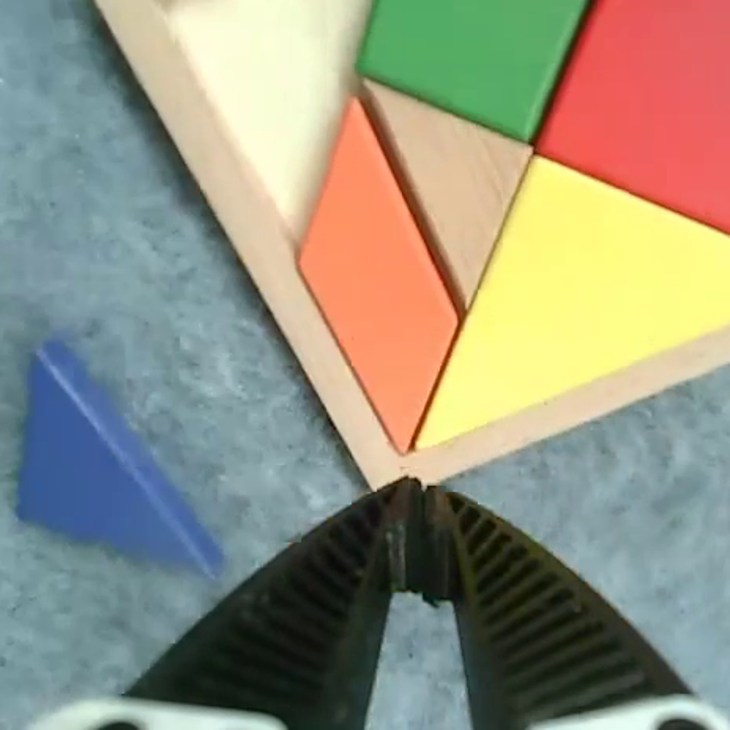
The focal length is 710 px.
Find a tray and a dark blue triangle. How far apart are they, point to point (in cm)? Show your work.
Tray: pixel (656, 363), depth ≈ 15.6 cm
Dark blue triangle: pixel (96, 467), depth ≈ 15.7 cm
Offset across the image ≈ 12.5 cm
Depth offset = 15.7 − 15.6 = 0.1 cm
Straight-line distance = √(offset across the image² + depth offset²) = √(12.5² + 0.1²) = 12.5 cm
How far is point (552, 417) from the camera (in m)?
0.159
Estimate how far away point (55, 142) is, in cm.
14.2
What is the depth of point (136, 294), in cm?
15.3
